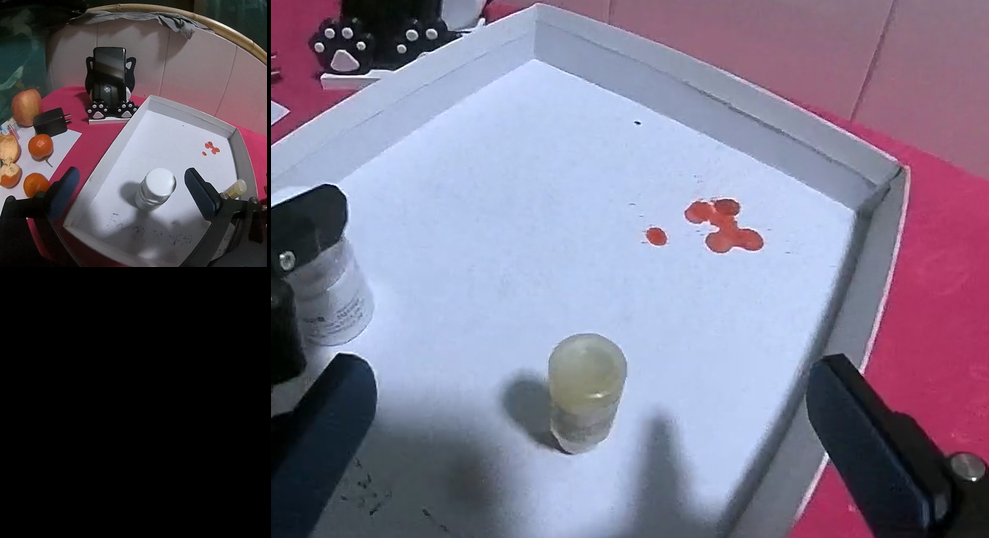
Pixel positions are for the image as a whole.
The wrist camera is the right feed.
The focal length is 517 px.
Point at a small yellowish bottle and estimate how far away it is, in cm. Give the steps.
Location: (585, 391)
Edges: (548, 394), (622, 394)
Size in the image = 622 − 548 = 74 px
Physical size ≈ 1.9 cm
Depth = focal length × physical size ÷ size in the image = 517 × 1.9 ÷ 74 = 13.3 cm
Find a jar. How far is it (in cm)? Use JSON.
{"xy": [336, 290], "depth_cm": 17.3}
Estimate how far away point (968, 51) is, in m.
0.259
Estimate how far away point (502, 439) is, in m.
0.167
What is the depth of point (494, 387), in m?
0.182
